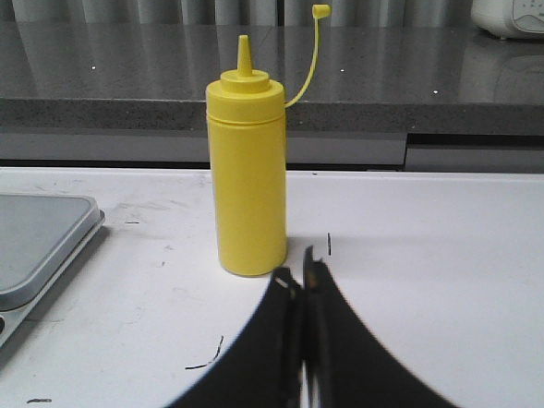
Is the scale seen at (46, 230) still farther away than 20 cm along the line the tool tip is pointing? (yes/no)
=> yes
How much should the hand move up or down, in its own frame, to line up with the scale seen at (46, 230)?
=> 0.114 m down
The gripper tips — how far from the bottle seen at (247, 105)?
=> 0.230 m
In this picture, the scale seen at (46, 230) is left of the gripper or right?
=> left
